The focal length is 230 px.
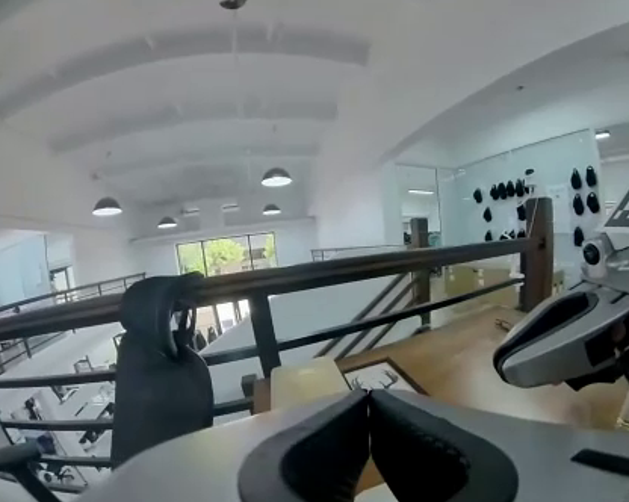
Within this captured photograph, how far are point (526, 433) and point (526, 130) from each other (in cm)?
391.0

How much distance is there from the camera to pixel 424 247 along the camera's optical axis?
2.304 meters

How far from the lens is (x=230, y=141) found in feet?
14.402

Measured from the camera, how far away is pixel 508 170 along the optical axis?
8.541 feet

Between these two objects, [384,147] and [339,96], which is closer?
[384,147]

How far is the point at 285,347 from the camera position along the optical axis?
0.668 m

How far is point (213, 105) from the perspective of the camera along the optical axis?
11.026 feet

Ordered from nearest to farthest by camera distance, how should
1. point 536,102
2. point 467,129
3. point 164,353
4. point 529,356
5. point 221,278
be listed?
1. point 529,356
2. point 164,353
3. point 221,278
4. point 536,102
5. point 467,129

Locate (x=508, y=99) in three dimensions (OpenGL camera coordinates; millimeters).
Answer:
(2522, 2253, -2181)

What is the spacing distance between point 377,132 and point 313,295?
7.180ft

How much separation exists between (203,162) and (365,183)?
140.07 inches

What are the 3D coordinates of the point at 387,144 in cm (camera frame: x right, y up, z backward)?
(83.0, 130.5, -255.0)

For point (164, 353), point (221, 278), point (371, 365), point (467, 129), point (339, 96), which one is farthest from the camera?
point (339, 96)

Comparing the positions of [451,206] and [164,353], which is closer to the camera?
[164,353]

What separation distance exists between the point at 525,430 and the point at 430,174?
14.513ft

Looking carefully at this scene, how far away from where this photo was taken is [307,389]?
0.426 metres

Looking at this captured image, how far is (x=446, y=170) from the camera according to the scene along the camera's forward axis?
11.957 ft

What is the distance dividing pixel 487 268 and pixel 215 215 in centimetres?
615.8

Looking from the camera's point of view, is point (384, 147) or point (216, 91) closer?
point (384, 147)

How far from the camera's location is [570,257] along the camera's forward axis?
177.8 cm

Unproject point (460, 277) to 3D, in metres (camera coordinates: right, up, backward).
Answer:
(2.451, -0.410, -3.324)

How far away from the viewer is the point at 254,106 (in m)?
3.608

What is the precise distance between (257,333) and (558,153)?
3768 mm
